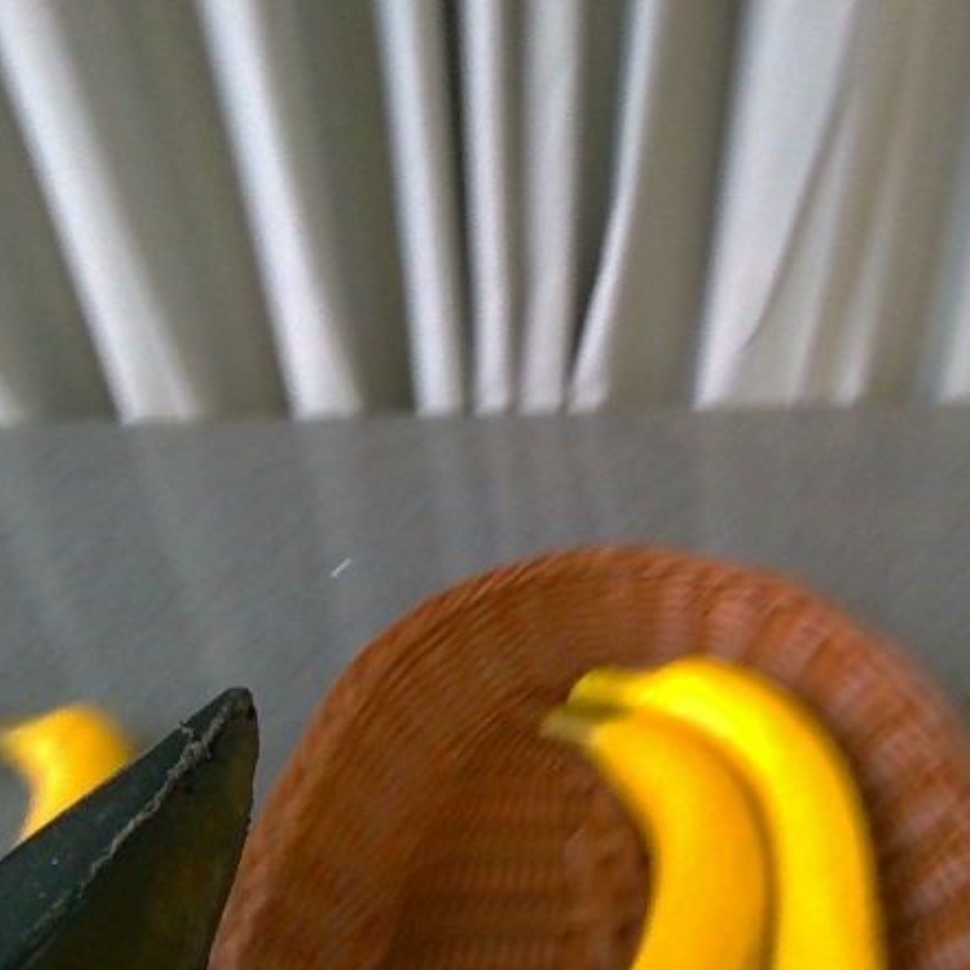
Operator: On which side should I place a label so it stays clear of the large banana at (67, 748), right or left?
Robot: right
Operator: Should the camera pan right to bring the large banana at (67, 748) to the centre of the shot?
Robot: no
